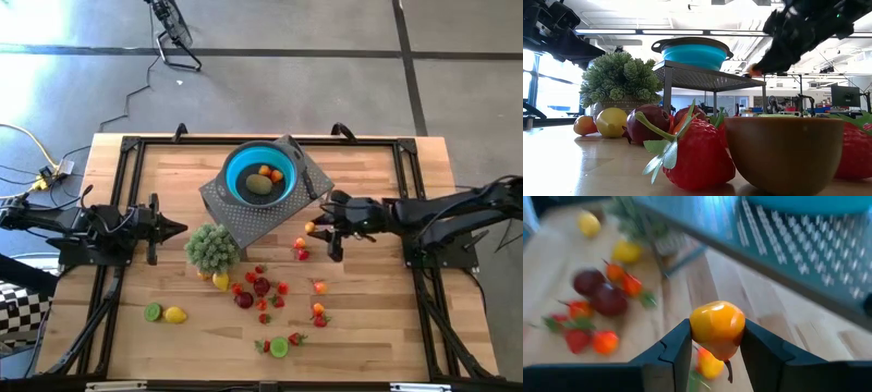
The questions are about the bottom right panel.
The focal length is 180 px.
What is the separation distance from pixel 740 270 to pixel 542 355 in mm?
320

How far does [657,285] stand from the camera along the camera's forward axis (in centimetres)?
30.1

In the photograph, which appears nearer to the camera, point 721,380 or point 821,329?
point 721,380

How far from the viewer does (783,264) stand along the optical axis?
124 millimetres

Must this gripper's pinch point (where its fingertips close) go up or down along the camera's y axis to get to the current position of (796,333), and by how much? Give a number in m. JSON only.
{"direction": "down", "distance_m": 0.032}

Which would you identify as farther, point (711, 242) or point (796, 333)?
point (796, 333)

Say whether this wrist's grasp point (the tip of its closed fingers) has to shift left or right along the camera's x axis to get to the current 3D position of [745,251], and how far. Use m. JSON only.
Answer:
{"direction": "right", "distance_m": 0.024}

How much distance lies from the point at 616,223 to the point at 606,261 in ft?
0.449

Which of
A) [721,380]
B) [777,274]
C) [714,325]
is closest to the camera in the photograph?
[714,325]

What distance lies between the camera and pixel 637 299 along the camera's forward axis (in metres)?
0.284

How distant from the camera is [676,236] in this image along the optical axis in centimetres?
29.9

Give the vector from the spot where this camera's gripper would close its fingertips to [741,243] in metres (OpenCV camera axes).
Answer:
(0.022, -0.060, 0.033)

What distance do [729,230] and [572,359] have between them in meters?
0.258

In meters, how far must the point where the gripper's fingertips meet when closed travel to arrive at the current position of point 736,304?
0.160

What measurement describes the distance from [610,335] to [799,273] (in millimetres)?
227

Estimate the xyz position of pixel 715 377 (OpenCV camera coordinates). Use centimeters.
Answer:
(1.6, 9.7, 20.8)

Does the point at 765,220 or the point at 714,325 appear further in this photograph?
the point at 765,220

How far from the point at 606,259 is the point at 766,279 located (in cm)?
30.5

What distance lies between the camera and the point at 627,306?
0.913 ft

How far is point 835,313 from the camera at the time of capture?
0.108 m

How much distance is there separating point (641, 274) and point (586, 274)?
0.280ft

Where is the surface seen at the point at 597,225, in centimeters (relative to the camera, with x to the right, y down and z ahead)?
(-24.0, -15.9, 40.4)

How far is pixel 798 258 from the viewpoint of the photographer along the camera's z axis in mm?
127

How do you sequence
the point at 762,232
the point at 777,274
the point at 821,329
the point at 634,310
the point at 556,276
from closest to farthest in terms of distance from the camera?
the point at 777,274 → the point at 762,232 → the point at 821,329 → the point at 634,310 → the point at 556,276

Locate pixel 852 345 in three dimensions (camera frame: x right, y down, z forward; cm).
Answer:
(18.5, 6.2, 21.4)

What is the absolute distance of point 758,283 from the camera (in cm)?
28.2

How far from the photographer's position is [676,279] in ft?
0.998
